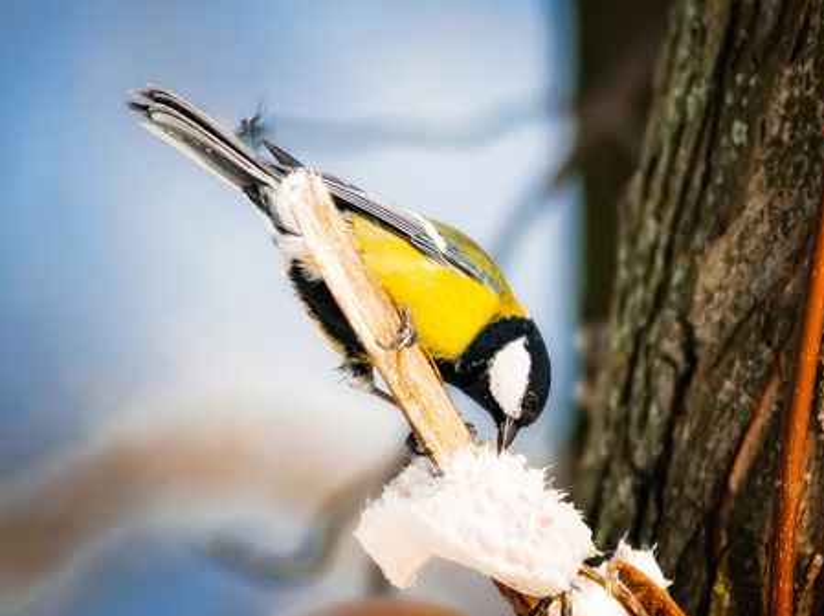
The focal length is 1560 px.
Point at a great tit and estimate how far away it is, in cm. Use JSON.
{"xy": [399, 263], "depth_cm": 45.1}
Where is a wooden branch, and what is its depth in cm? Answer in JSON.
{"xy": [382, 330], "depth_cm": 34.8}
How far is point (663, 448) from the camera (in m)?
0.412
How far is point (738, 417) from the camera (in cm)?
39.0
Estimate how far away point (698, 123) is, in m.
0.421
